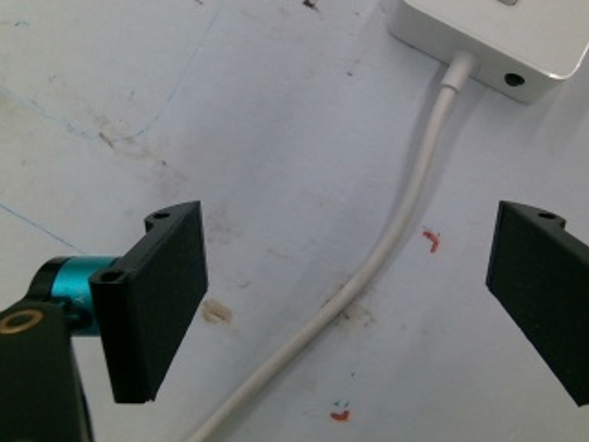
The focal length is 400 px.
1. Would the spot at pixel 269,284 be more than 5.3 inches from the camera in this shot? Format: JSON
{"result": true}
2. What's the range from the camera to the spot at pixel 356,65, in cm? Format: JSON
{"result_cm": 20.2}
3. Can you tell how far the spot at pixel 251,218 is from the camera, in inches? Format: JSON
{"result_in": 8.0}
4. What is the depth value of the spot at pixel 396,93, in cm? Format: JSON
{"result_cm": 20.0}
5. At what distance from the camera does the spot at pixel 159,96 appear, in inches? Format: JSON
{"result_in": 8.3}
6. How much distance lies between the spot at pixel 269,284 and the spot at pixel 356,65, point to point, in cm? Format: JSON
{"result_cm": 11.9}
